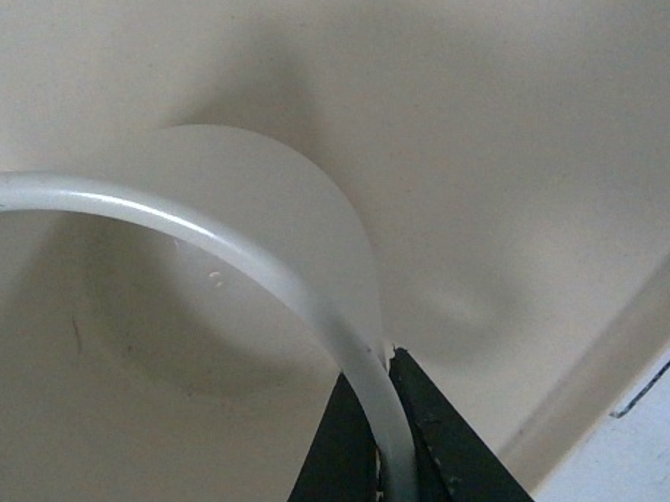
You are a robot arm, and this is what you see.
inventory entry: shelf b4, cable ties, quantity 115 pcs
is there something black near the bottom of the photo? yes, there is
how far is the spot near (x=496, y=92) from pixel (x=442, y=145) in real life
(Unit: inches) roughly 0.9 inches
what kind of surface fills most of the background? it's a plain, smooth off-white surface with a raised edge at the lower right, maybe a tray or a sink.
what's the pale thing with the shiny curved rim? it looks like a white cup or similar round container, seen from above.
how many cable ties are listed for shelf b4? 115 pcs
